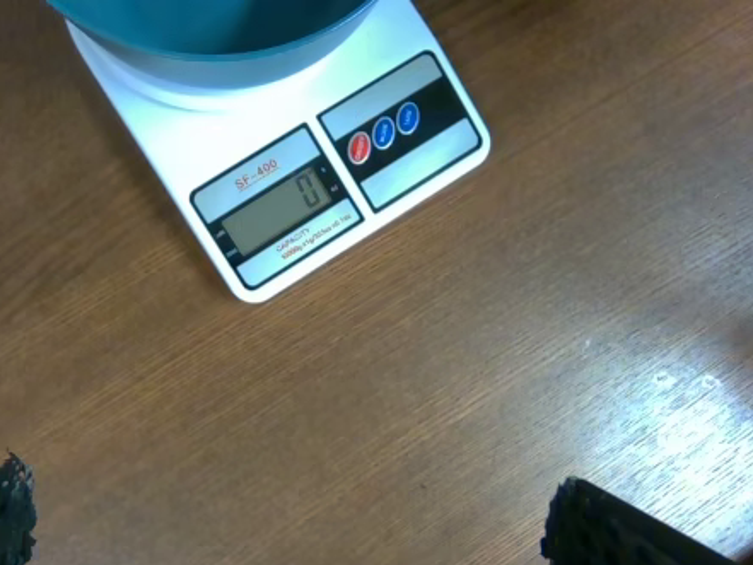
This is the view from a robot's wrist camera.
Q: What is the fingertip distance to the scale seen at (296, 159)? Report lengths in cm. Answer in JSON.
A: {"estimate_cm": 20.4}
